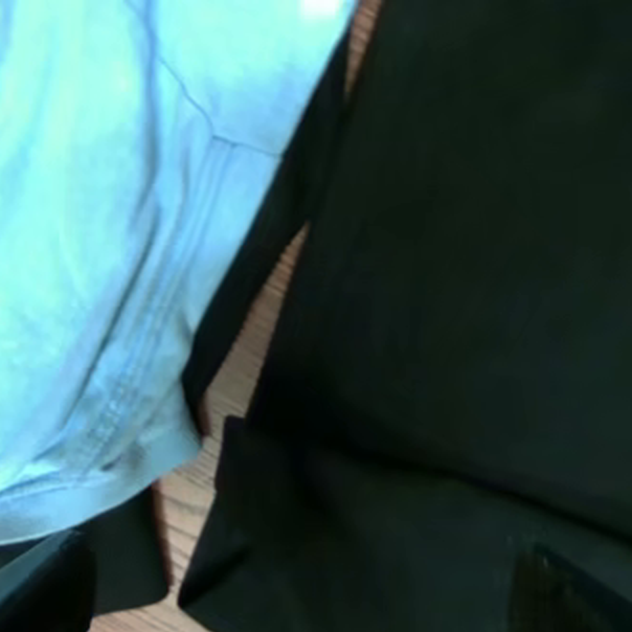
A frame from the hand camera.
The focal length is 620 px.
The arm's lateral step to align the jaws with the black garment @ (592,370) is 10.8 centimetres right.
